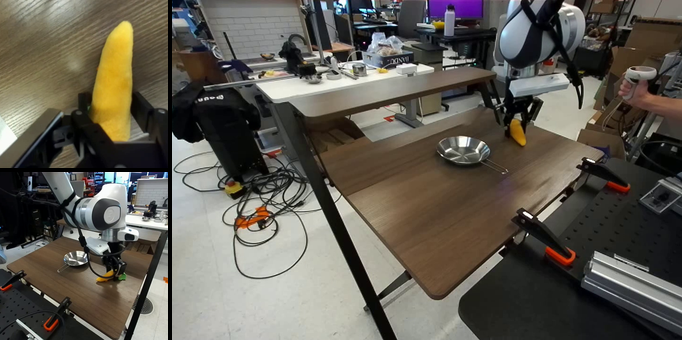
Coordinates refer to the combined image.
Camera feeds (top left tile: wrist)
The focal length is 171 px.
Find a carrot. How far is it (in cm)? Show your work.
Pixel: (114, 74)
Endpoints: (95, 79), (132, 81)
Span in the image = sqrt((132 - 95)^2 + (81 - 79)^2) = 37 px
True span ≈ 3.3 cm
Depth = focal length * true span / span in the image = 171 * 3.3 / 37 = 15.3 cm
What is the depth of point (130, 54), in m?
0.151
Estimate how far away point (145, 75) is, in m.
0.167
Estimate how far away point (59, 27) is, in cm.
16.2
